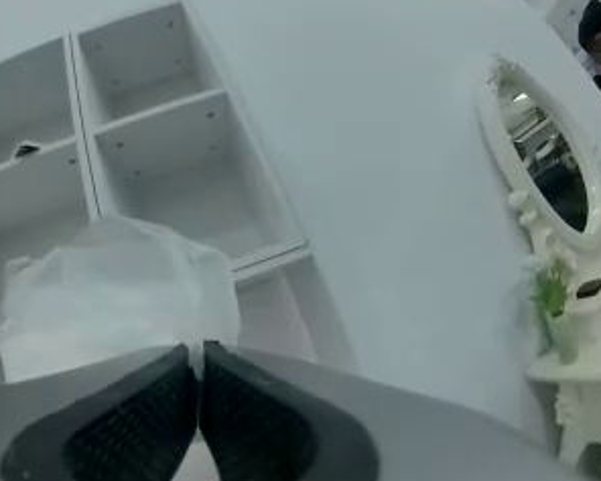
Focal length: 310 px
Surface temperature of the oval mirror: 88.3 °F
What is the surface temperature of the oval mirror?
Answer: 88.3 °F
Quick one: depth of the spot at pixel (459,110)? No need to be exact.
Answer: 36in
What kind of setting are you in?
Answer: Indoors, by a white wall
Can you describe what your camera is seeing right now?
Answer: My gripper is pointed toward a white shelving unit with square compartments, and a crumpled, translucent white item is just beyond my fingers. To the right is a plain white wall, with an oval mirror in an ornate white frame and a pale vase holding a green plant.
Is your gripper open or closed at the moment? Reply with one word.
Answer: Closed
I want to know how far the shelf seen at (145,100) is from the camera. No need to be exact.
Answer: 27in
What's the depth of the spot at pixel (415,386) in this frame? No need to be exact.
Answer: 26in
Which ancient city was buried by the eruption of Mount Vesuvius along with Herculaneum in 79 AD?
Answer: The Roman city of Pompeii was buried by that eruption.
